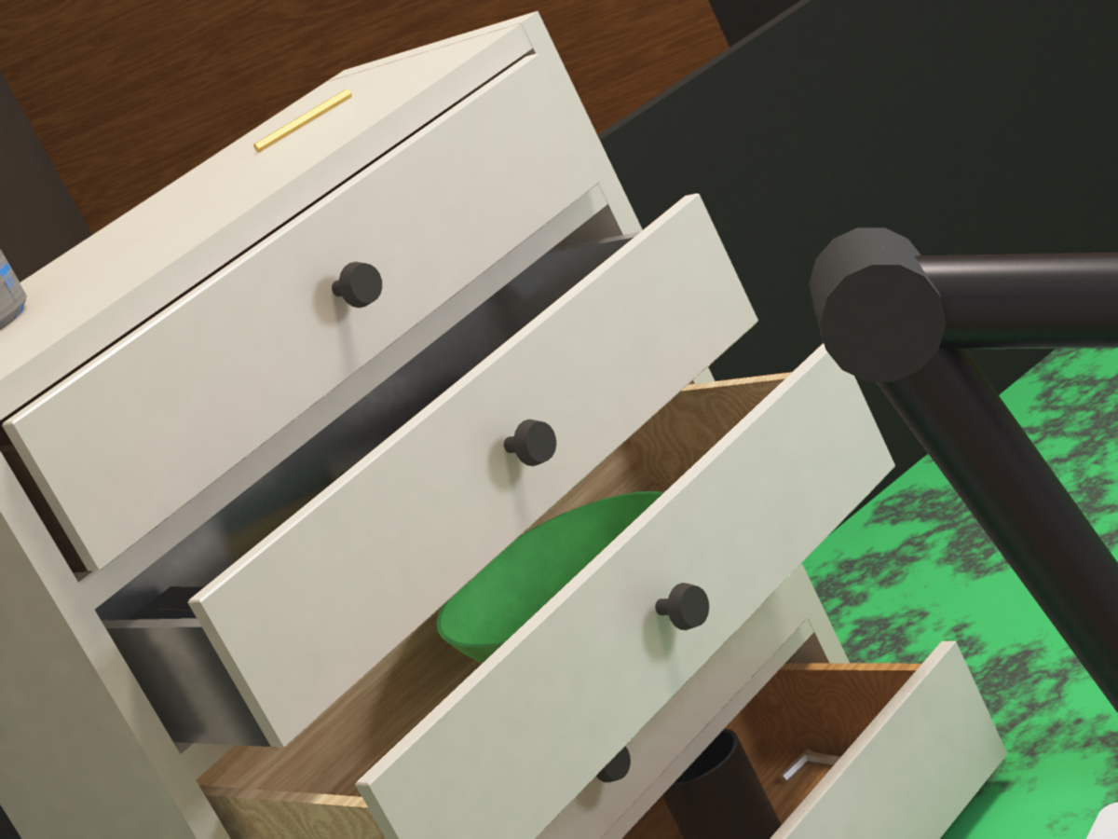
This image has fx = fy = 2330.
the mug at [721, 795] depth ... 1.6 meters.
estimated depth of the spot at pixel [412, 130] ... 1.5 meters.
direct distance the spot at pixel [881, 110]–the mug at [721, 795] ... 0.8 meters.
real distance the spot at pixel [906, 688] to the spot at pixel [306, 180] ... 0.5 meters.
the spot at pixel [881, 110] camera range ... 2.1 meters.
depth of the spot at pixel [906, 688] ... 1.6 meters.
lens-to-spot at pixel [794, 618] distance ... 1.7 meters.
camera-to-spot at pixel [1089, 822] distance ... 1.5 meters.
